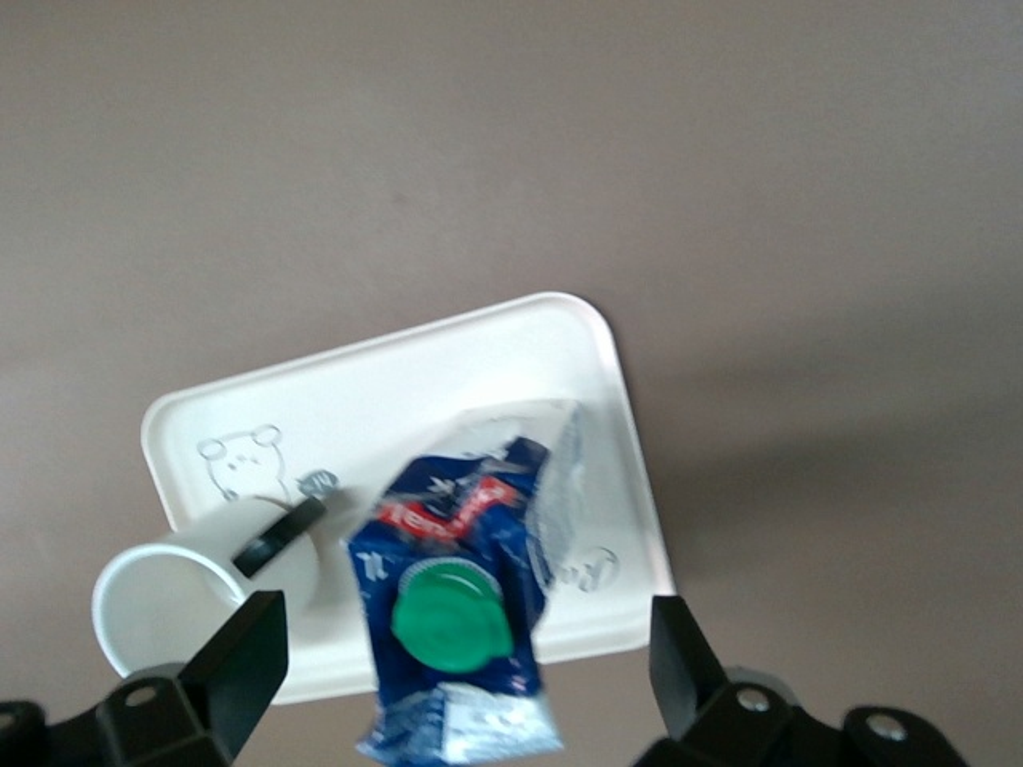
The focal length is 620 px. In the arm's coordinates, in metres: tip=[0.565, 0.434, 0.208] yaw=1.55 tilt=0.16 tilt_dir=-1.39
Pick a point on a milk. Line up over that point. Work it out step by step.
Milk: pixel (464, 623)
Where the gripper would land: (483, 590)
Gap right in the image ≈ -0.005 m
Gap up in the image ≈ -0.009 m
Image right, in the arm's axes = (cos(yaw), sin(yaw)) = (cos(1.55), sin(1.55)) = (0.021, 1.000)
Image up, in the arm's axes = (-sin(yaw), cos(yaw)) = (-1.000, 0.021)
Move = gap right × image right + gap up × image up = -0.005 × (0.021, 1.000) + (-0.009) × (-1.000, 0.021) = (0.009, -0.005) m
Target = tip + move = (0.565, 0.434) + (0.009, -0.005) = (0.574, 0.429) m
Length of the move = √(0.009² + (-0.005)²) = 0.010 m
Lined up before moving (within 0.02 m)? 0.010 < 0.02, so yes
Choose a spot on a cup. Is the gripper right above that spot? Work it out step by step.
Cup: pixel (152, 608)
Where the gripper would land: (483, 590)
Gap right in the image ≈ -0.228 m
Gap up in the image ≈ -0.097 m
Image right, in the arm's axes = (cos(yaw), sin(yaw)) = (cos(1.55), sin(1.55)) = (0.021, 1.000)
Image up, in the arm's axes = (-sin(yaw), cos(yaw)) = (-1.000, 0.021)
Move = gap right × image right + gap up × image up = -0.228 × (0.021, 1.000) + (-0.097) × (-1.000, 0.021) = (0.092, -0.230) m
Target = tip + move = (0.565, 0.434) + (0.092, -0.230) = (0.657, 0.204) m
Length of the move = √(0.092² + (-0.230)²) = 0.248 m
Lined up (within 0.02 m)? 0.248 ≥ 0.02, so no
